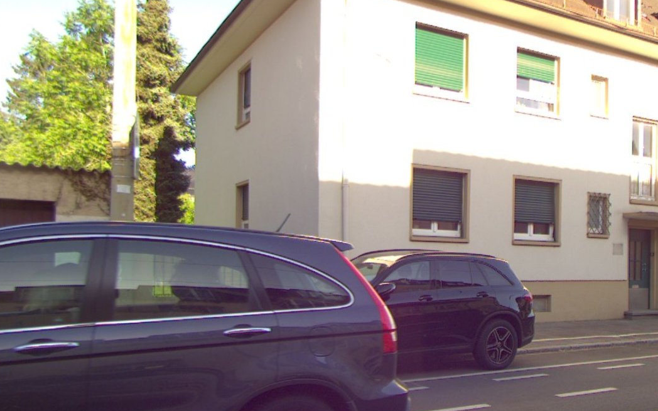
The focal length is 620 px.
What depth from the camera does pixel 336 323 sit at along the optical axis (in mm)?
3727

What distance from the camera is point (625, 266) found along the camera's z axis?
1554 cm

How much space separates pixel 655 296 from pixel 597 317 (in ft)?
8.58

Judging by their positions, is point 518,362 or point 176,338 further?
point 518,362

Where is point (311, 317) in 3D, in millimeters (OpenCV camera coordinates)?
(-105, 639, 3645)

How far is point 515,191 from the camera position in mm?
13932

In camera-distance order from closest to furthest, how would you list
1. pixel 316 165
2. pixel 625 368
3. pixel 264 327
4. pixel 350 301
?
pixel 264 327 → pixel 350 301 → pixel 625 368 → pixel 316 165

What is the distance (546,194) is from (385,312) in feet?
37.8

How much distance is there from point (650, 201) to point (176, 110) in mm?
17701

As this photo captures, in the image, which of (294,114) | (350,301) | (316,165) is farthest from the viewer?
(294,114)

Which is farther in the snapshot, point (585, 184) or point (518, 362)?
point (585, 184)

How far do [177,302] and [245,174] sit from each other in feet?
37.2

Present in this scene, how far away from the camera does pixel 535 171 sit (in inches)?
551

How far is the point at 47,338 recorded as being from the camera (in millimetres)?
3074

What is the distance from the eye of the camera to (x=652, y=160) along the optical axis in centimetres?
1589

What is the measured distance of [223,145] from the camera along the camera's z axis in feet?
58.2

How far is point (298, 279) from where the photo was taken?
480 cm

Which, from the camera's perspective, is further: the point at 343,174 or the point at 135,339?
the point at 343,174

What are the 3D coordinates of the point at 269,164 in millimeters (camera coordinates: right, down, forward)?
(-1285, -857, 14106)

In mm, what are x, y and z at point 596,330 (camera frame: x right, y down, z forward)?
(5502, 2456, 12078)

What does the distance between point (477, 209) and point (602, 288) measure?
4361mm

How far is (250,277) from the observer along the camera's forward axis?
11.9 ft

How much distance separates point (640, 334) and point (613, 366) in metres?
4.14
